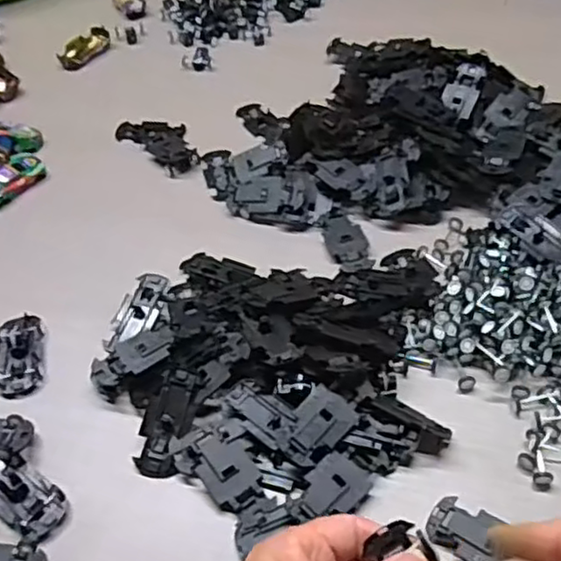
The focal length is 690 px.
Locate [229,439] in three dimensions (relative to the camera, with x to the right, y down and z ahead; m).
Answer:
(-0.030, 0.093, 0.395)

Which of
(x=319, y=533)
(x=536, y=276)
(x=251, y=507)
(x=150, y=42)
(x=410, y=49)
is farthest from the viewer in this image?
(x=150, y=42)

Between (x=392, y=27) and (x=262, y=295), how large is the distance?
44.3 cm

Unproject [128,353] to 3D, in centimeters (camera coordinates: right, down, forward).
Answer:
(-9.8, 4.7, 44.2)

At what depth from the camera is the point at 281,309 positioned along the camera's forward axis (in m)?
0.44

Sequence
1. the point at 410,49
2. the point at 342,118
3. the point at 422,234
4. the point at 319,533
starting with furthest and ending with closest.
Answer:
the point at 410,49 → the point at 342,118 → the point at 422,234 → the point at 319,533

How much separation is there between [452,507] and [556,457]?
70mm

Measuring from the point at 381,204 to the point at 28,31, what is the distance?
0.52 metres

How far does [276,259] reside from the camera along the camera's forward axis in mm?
510

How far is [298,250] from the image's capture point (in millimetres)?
517

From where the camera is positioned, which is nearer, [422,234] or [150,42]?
[422,234]

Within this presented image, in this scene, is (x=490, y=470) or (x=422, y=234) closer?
(x=490, y=470)

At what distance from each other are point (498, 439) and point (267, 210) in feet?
0.82

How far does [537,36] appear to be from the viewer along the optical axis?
0.73 m

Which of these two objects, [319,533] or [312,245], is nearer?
[319,533]

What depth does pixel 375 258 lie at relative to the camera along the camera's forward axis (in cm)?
50.3

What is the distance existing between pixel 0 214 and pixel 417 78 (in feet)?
1.25

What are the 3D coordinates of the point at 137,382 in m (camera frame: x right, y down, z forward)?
(-0.092, 0.066, 0.441)

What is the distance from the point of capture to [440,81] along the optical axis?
61.0cm

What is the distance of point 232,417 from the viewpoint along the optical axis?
404 millimetres

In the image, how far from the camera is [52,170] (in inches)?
24.62

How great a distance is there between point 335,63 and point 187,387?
419mm

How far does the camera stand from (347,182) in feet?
1.78
